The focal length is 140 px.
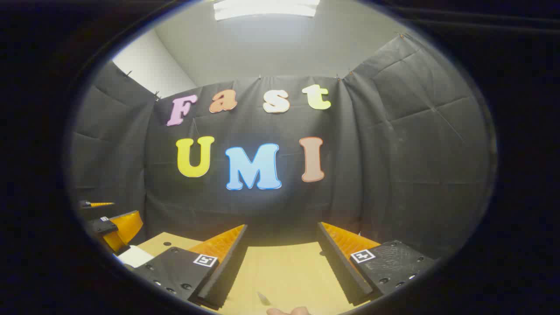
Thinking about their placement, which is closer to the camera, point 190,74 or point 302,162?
point 302,162

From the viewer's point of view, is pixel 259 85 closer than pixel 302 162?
No

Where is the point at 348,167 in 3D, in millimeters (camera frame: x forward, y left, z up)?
(867, -455, -52)

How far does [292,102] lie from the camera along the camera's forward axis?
1.113 metres

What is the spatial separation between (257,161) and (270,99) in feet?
2.142

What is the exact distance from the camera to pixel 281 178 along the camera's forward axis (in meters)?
0.875

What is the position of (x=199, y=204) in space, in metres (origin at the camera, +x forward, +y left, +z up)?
(0.830, 0.567, -0.343)

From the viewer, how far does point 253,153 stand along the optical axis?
932mm

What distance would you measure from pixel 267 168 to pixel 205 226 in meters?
0.647

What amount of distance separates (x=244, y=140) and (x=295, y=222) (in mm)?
711

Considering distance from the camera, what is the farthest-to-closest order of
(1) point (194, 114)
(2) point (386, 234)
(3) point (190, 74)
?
1. (3) point (190, 74)
2. (1) point (194, 114)
3. (2) point (386, 234)

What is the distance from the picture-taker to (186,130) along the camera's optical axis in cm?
94.9

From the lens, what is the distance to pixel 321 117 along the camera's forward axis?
104.0 cm

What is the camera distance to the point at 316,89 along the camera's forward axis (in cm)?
117.9

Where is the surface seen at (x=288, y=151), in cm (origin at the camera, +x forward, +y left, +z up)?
(93.5, -5.0, 7.1)

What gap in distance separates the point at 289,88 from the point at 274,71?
1.581 metres

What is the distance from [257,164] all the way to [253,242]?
589 millimetres

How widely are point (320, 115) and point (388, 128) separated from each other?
1.802ft

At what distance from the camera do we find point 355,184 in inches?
32.66

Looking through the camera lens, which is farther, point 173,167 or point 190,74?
point 190,74

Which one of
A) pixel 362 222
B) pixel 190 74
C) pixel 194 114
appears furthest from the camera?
pixel 190 74

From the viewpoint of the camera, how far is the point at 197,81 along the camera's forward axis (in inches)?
88.78

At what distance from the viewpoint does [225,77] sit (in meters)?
2.307
